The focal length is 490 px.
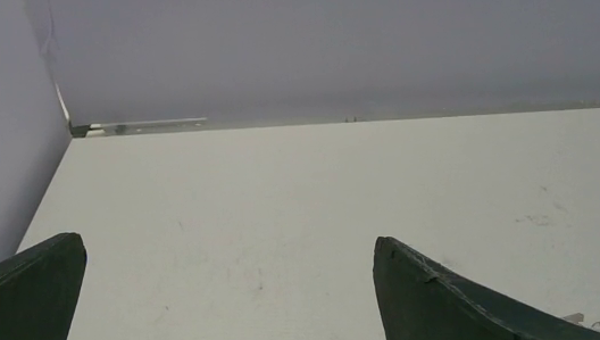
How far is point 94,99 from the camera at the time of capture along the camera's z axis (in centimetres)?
72.8

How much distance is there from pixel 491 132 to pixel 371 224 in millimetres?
243

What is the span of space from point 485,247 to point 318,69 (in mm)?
336

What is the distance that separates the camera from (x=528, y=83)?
2.466 ft

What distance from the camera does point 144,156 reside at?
0.677 m

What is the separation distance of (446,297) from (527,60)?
71.3cm

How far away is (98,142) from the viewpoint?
70.8cm

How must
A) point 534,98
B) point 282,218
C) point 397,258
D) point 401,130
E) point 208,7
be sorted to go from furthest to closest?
point 534,98 → point 401,130 → point 208,7 → point 282,218 → point 397,258

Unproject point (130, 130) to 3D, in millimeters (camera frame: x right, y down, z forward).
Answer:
(-266, -62, 748)

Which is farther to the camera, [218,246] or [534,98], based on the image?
[534,98]

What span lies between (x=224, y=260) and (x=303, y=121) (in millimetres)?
304

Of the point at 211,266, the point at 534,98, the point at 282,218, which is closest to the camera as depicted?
the point at 211,266

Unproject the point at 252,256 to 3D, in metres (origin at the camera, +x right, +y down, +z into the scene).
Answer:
(-0.052, 0.094, 0.530)

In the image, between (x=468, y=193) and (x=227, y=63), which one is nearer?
(x=468, y=193)

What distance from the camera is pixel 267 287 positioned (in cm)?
49.7

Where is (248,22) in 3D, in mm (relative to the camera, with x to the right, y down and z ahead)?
(-71, -198, 666)

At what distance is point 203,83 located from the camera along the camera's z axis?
724 millimetres

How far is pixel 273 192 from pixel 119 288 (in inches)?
8.45

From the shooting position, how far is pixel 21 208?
593mm

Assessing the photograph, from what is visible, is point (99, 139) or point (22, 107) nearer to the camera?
point (22, 107)

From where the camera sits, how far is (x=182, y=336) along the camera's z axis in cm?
45.4

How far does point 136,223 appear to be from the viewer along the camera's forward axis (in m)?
0.572

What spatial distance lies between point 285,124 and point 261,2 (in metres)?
0.186
